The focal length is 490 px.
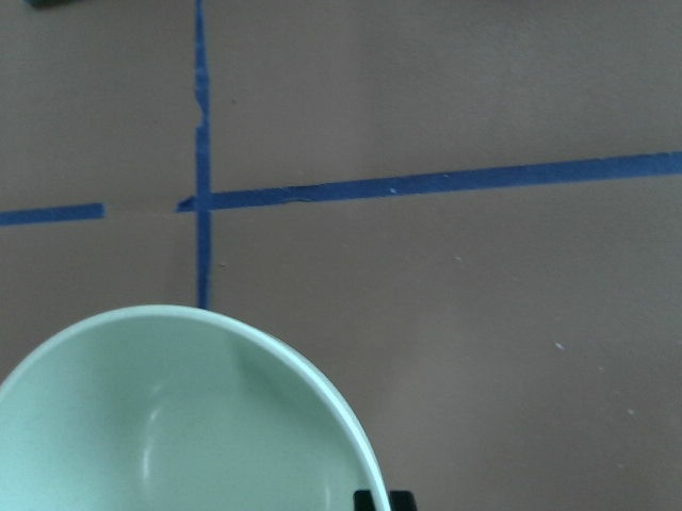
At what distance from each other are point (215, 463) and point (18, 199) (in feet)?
0.832

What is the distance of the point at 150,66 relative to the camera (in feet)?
1.013

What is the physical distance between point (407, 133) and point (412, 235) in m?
0.054

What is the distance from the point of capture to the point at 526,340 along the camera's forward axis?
0.234 m

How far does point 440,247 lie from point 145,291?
0.588 ft

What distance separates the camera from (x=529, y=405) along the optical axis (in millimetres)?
231

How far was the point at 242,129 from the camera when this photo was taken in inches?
11.26

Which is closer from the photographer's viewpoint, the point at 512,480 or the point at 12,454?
the point at 12,454

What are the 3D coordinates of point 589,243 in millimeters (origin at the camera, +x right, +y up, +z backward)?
(115, 5, -229)

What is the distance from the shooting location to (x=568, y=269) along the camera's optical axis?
23.1 centimetres

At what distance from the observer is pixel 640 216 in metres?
0.224

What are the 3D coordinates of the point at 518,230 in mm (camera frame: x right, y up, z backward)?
(85, 11, -238)

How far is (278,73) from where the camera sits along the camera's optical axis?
281 mm

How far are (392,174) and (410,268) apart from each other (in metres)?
0.051

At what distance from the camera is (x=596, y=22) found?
234 mm

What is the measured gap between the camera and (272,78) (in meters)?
0.282

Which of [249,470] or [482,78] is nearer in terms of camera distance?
[249,470]

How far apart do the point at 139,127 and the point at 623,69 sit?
27.1 centimetres

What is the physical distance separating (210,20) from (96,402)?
22.7 cm

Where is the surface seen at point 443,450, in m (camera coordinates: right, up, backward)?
(0.049, -0.096, -0.239)

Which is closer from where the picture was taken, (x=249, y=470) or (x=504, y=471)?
(x=249, y=470)

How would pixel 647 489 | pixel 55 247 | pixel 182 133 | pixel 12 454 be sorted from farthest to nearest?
pixel 55 247
pixel 182 133
pixel 647 489
pixel 12 454

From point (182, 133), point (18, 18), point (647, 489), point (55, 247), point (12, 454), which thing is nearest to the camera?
point (12, 454)
